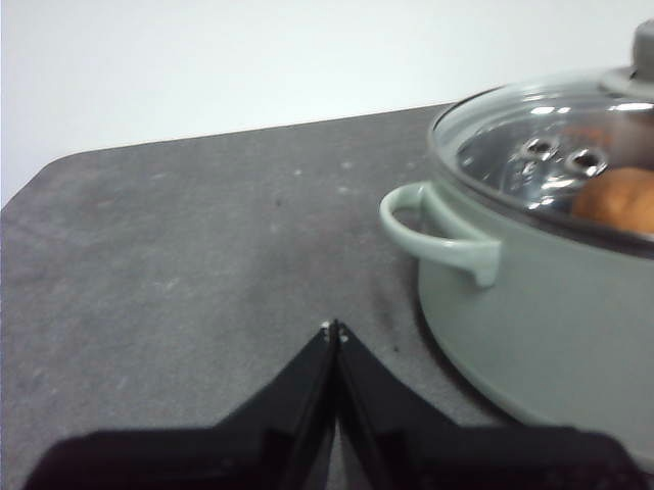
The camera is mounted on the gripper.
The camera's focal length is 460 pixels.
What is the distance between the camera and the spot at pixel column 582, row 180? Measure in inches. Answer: I'd say 12.3 inches.
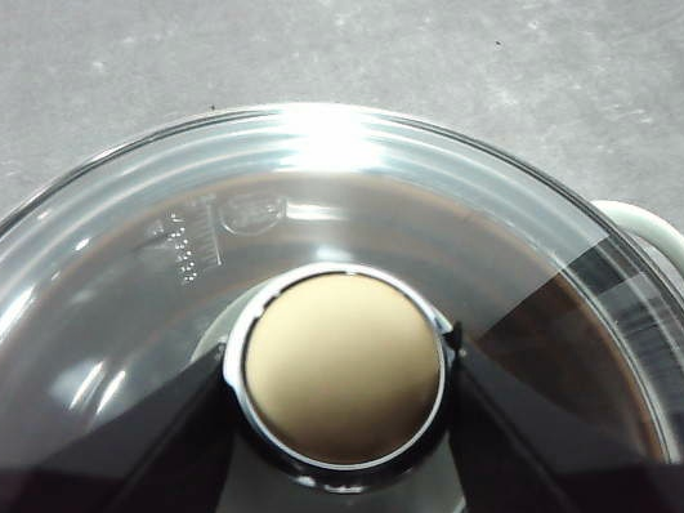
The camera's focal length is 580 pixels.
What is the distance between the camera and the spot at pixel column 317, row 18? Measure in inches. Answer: I'd say 18.0 inches.
